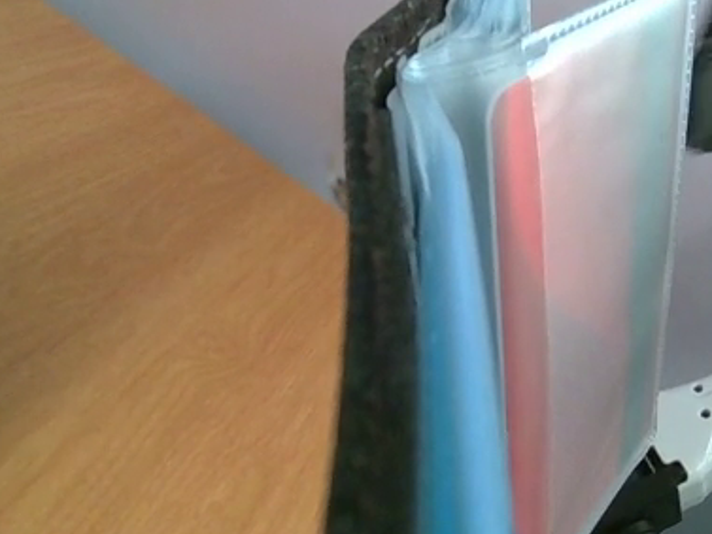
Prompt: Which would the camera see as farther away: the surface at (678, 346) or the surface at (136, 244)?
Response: Measured from the camera, the farther of the surface at (678, 346) and the surface at (136, 244) is the surface at (678, 346).

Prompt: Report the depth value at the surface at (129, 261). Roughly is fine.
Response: Measured from the camera, the surface at (129, 261) is 56 cm away.

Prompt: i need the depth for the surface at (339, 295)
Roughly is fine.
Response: In camera coordinates, the surface at (339, 295) has a depth of 65 cm.

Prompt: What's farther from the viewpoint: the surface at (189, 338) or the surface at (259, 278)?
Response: Comparing how far the surface at (189, 338) and the surface at (259, 278) are from the camera, the farther is the surface at (259, 278).

